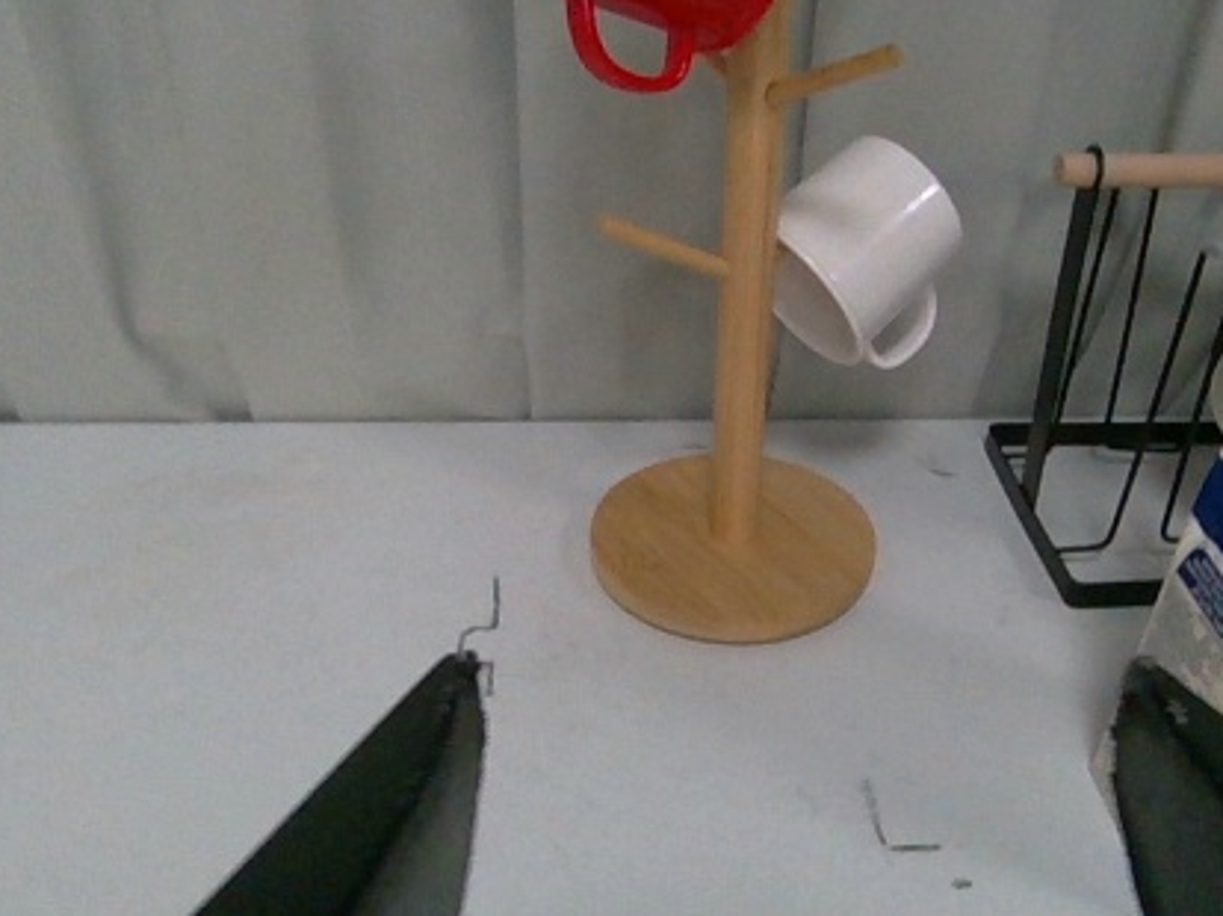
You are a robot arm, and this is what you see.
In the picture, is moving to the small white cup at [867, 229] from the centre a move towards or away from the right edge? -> Towards.
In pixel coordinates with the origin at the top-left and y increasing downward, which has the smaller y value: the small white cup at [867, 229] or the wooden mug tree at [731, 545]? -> The small white cup.
